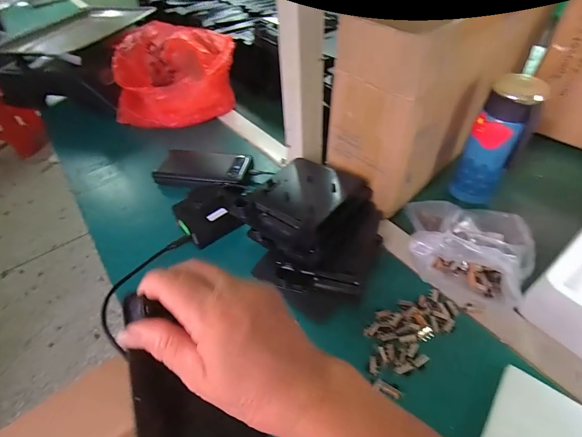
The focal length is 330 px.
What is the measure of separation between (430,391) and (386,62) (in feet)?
1.049

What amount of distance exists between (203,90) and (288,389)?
1.986 ft

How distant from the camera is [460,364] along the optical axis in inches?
12.50

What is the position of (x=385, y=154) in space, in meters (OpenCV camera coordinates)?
(0.112, -0.076, 0.387)

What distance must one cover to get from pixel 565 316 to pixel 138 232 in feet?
1.909

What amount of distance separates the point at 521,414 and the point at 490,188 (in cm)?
28.4

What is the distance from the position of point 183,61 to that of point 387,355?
736 mm

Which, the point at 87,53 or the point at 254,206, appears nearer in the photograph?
the point at 254,206

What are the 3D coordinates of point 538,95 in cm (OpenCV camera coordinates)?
(28.6, -14.2, 37.6)

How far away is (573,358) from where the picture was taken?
0.318m

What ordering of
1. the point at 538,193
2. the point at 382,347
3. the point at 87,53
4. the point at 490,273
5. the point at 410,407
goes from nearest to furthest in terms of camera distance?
the point at 410,407
the point at 382,347
the point at 490,273
the point at 538,193
the point at 87,53

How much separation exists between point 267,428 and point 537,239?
0.407 m

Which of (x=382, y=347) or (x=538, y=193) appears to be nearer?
(x=382, y=347)

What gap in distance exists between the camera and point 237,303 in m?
0.183

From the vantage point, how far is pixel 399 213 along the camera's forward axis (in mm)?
464

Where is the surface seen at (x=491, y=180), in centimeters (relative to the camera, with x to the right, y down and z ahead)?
(27.4, -5.1, 44.6)

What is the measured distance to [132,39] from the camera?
738 mm

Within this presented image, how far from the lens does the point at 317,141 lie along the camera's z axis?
19.42 inches

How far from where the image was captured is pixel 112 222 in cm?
51.8

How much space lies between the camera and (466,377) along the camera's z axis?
12.19 inches

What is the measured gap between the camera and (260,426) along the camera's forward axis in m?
0.177

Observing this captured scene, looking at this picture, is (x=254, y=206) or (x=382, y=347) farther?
(x=254, y=206)

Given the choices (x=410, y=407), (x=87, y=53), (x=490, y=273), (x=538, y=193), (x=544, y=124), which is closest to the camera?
(x=410, y=407)
